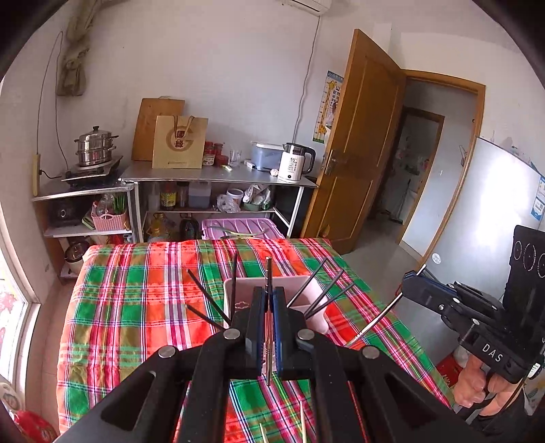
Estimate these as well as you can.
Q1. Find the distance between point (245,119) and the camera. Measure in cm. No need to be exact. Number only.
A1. 135

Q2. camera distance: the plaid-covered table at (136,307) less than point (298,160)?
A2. Yes.

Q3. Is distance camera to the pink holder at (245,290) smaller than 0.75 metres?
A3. Yes.

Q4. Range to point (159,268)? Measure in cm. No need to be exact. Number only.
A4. 46

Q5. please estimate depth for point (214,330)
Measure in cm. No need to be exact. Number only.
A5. 36

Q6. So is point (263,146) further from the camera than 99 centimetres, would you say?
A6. Yes.

